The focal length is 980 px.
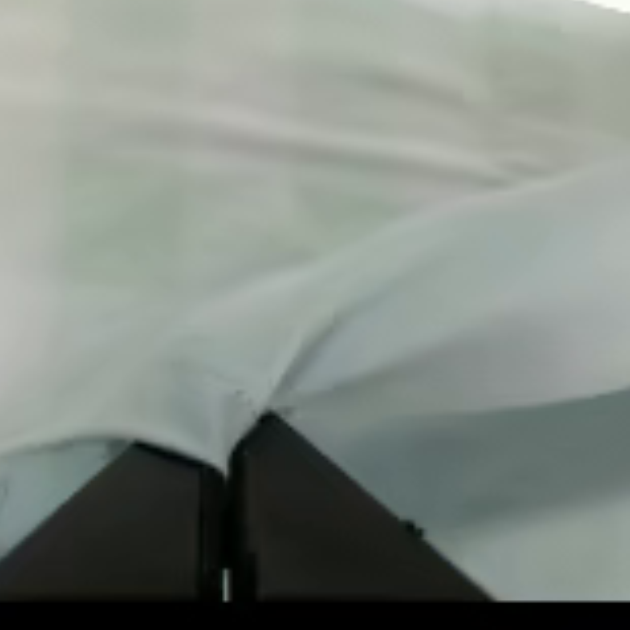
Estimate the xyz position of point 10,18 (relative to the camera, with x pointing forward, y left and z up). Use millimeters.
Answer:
(285, 92, 89)

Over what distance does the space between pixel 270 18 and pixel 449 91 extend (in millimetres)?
73

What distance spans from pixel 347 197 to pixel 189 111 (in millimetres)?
61

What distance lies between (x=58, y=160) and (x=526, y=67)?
7.44 inches

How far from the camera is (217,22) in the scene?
318 millimetres

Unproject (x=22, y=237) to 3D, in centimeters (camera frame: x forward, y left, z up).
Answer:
(27.5, 8.4, 2.2)

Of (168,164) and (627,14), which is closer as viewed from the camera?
(168,164)

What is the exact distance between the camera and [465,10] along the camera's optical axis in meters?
0.37

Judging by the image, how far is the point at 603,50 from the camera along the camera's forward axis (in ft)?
1.31

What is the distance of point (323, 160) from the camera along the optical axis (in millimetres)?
326

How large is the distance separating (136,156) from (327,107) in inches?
2.87

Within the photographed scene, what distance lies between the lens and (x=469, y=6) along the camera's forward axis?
37.0cm

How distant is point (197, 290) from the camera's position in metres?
0.30

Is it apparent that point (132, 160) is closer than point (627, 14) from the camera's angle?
Yes

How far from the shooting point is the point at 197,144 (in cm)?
30.6

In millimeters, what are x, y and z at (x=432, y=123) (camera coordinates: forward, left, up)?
(352, -42, 69)

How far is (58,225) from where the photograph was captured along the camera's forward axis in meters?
0.28

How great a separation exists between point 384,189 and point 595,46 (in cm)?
12.5

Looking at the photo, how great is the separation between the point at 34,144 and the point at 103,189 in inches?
0.95

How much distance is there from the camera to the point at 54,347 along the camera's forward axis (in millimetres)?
274

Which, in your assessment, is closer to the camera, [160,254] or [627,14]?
[160,254]
